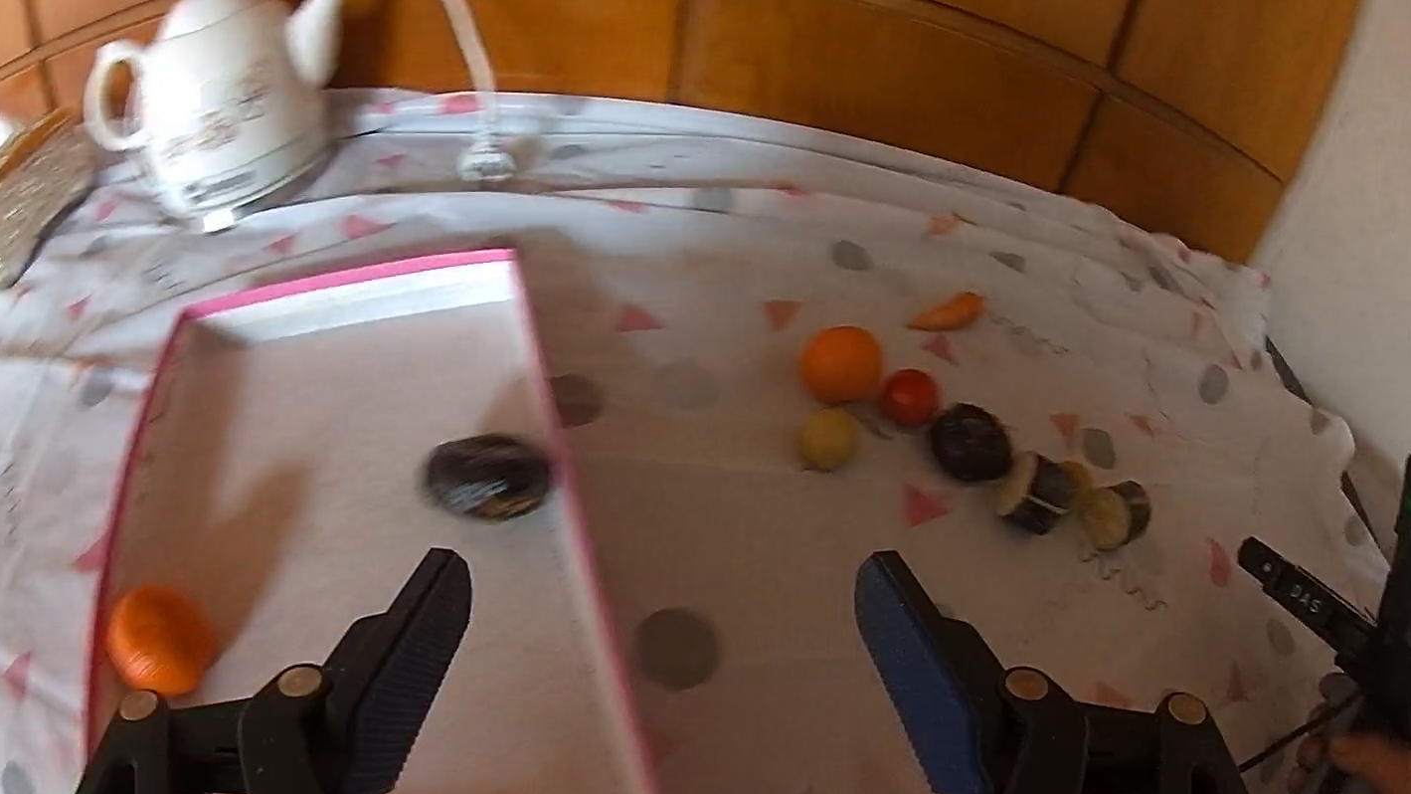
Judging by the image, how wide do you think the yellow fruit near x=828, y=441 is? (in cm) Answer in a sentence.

The breadth of the yellow fruit near x=828, y=441 is about 3 centimeters.

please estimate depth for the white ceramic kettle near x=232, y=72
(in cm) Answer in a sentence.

Looking through the camera, the white ceramic kettle near x=232, y=72 is about 29 centimeters away.

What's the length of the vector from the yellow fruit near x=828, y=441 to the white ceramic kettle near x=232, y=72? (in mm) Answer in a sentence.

The distance from the yellow fruit near x=828, y=441 to the white ceramic kettle near x=232, y=72 is 426 millimeters.

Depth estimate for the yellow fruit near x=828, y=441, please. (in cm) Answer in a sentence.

Looking through the camera, the yellow fruit near x=828, y=441 is about 26 centimeters away.

